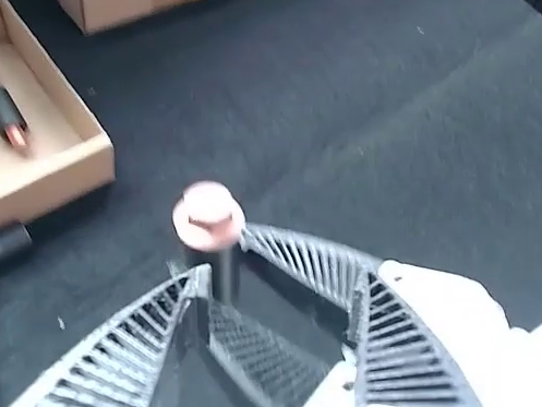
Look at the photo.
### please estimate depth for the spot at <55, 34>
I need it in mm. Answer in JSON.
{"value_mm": 372}

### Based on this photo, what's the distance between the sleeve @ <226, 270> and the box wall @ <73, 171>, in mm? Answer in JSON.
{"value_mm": 170}

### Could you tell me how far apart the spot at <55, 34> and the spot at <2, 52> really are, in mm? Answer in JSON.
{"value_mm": 42}

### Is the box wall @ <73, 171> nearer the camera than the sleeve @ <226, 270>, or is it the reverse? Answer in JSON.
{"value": "sleeve"}

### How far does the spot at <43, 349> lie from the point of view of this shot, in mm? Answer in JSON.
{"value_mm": 261}

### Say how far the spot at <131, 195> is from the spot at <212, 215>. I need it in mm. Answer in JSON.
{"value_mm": 193}

